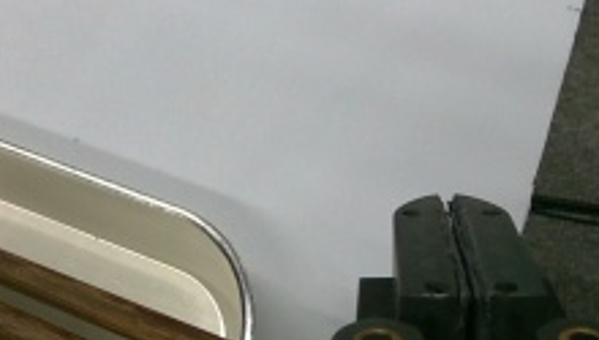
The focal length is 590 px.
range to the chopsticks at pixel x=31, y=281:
0.12 metres
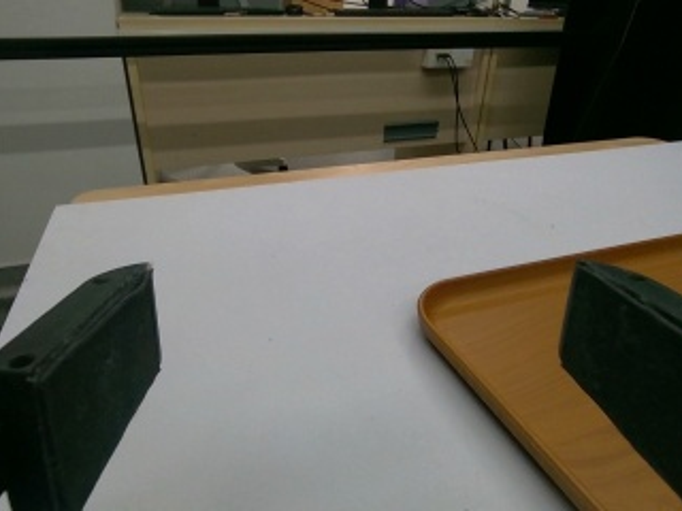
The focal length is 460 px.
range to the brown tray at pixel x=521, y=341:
0.23 metres
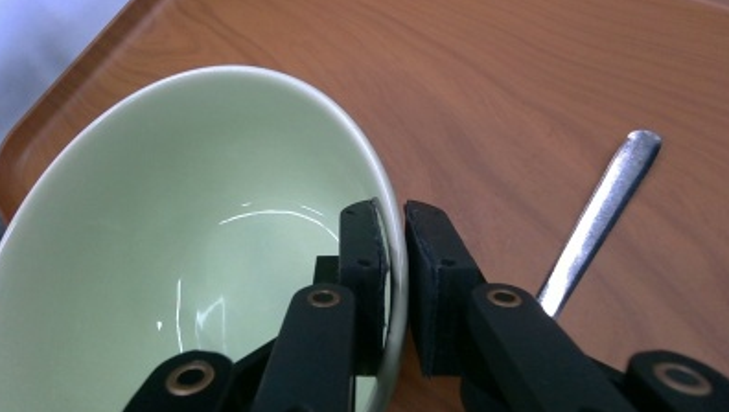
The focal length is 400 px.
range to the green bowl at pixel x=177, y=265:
0.17 metres
